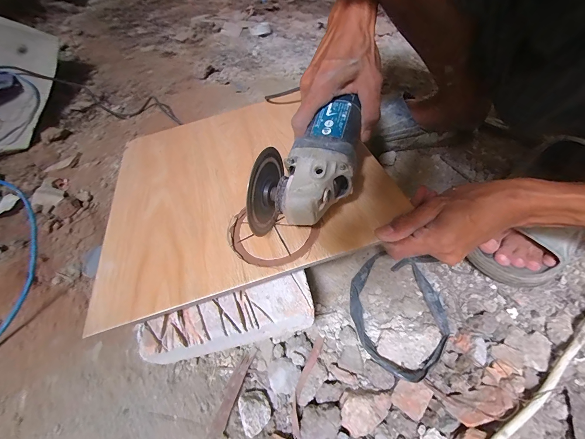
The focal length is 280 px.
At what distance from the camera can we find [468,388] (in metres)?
0.323

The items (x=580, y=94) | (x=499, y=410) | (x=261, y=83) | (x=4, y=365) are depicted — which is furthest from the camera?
(x=261, y=83)

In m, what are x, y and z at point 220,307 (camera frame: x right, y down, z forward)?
(-0.083, 0.102, 0.329)

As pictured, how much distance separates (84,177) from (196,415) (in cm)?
54.4

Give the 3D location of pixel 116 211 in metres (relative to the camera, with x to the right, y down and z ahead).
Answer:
(-0.260, -0.013, 0.421)

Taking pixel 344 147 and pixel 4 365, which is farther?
pixel 4 365

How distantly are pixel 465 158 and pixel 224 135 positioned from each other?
1.496ft

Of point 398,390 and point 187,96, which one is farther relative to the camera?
point 187,96

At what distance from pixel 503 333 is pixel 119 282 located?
471 mm

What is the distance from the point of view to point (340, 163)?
0.937 ft

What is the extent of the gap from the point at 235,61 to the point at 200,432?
0.869 meters

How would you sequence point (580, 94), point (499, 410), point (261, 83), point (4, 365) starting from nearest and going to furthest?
point (580, 94) → point (499, 410) → point (4, 365) → point (261, 83)

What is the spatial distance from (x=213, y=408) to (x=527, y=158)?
0.613 meters

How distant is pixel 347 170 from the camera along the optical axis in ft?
0.958

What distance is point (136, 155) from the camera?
0.505 metres

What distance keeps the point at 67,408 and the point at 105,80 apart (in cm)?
89.1

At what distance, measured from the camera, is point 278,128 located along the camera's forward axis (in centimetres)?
49.1

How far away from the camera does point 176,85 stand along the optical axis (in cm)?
79.0

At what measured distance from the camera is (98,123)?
0.761 meters

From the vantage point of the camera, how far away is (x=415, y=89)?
72.9 cm

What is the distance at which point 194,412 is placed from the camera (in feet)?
1.071

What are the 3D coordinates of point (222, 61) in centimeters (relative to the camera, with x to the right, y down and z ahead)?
(-20.6, -46.4, 83.3)

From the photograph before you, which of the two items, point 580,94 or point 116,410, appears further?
point 116,410
